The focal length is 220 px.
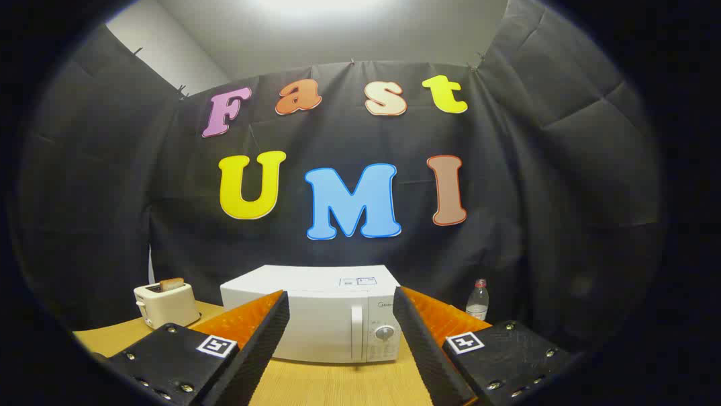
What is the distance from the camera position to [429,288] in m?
0.739

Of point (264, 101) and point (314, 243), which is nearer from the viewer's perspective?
point (314, 243)

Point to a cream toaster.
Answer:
(163, 304)

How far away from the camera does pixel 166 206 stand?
73.9cm

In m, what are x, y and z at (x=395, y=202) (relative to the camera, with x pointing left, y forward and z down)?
(-0.130, 0.801, -0.002)

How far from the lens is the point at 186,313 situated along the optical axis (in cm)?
44.8

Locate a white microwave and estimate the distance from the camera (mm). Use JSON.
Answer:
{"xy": [321, 317], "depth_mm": 381}

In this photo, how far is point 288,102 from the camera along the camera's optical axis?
2.924ft

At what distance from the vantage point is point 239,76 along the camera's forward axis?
196.1 centimetres

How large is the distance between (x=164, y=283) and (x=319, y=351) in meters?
0.503

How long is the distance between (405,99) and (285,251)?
90.5cm

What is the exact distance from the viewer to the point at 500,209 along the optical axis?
0.737m

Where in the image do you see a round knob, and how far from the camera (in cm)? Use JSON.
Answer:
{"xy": [384, 333], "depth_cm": 37.6}

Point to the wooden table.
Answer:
(334, 394)

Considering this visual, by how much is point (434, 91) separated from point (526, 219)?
76.5cm

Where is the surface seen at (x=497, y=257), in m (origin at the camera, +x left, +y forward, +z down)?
(-0.529, 0.697, 0.231)

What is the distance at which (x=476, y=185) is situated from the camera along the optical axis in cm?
78.7

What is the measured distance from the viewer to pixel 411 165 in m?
0.821

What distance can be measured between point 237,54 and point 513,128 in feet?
8.842

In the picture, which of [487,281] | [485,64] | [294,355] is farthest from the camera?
[485,64]

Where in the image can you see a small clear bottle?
[477, 300]

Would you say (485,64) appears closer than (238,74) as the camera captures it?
Yes
